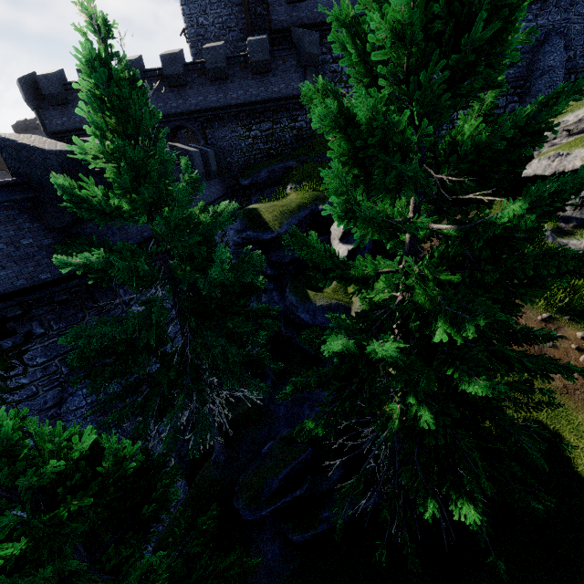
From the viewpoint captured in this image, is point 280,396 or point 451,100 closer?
point 451,100

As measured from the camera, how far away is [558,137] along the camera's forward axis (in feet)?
37.4

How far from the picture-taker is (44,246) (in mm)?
7777

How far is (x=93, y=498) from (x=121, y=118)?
23.2 ft

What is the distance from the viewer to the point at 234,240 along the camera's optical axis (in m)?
15.8

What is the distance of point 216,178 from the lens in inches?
852

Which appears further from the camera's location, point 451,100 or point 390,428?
point 390,428

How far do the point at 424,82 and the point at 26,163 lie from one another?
877 centimetres

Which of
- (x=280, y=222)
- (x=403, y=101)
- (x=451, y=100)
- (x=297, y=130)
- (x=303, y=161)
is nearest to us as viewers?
(x=451, y=100)

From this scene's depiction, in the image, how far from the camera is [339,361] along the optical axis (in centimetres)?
594

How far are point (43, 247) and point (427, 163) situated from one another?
935 centimetres

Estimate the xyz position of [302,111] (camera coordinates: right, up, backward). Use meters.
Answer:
(0.78, 13.32, -21.58)

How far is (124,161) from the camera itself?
5.73 m

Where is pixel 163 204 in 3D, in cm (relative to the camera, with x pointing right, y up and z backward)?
(-296, 201, -675)

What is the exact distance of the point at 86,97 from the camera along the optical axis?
19.3 feet

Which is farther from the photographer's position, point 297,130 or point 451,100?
point 297,130

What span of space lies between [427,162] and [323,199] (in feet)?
38.3

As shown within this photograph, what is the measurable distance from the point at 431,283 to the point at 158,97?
2488 cm

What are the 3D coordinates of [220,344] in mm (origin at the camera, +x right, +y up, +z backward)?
(-1730, -1267, -7051)

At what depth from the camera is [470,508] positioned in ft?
12.2

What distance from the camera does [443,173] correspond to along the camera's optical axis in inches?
164

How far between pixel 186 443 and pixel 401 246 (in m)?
13.4

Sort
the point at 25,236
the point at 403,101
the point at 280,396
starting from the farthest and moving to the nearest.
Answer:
the point at 25,236 → the point at 280,396 → the point at 403,101
